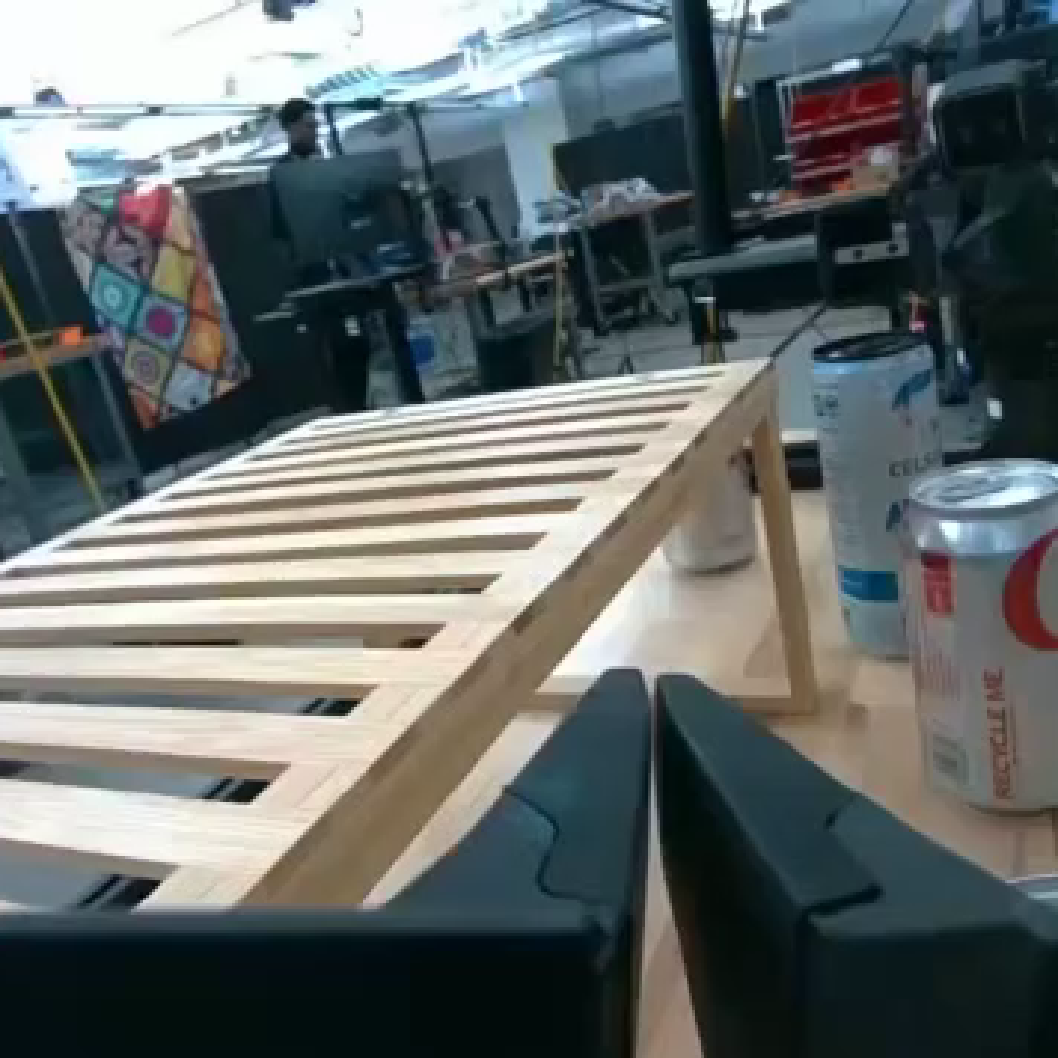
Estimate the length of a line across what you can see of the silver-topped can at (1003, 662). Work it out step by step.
True size ≈ 12.9 cm
Edge pixels: (992, 461), (1012, 808)
Apparent size = √((1012 − 992)² + (808 − 461)²) = 348 px
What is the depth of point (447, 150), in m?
5.039
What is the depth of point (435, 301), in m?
4.614
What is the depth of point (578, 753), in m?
0.082
